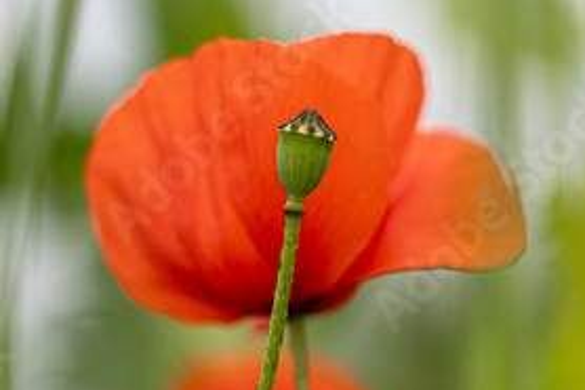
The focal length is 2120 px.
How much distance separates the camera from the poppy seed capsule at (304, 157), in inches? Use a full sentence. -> The poppy seed capsule at (304, 157) appears at a camera distance of 9.6 inches.
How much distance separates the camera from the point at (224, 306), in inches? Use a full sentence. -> The point at (224, 306) appears at a camera distance of 11.3 inches.
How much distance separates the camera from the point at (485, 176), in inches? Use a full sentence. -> The point at (485, 176) appears at a camera distance of 11.3 inches.
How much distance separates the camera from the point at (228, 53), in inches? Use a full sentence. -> The point at (228, 53) appears at a camera distance of 10.6 inches.
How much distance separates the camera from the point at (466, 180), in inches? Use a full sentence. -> The point at (466, 180) appears at a camera distance of 11.2 inches.
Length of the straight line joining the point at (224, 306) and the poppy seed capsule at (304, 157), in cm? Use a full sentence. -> In the real scene, the point at (224, 306) and the poppy seed capsule at (304, 157) are separated by 4.8 centimeters, point to point.
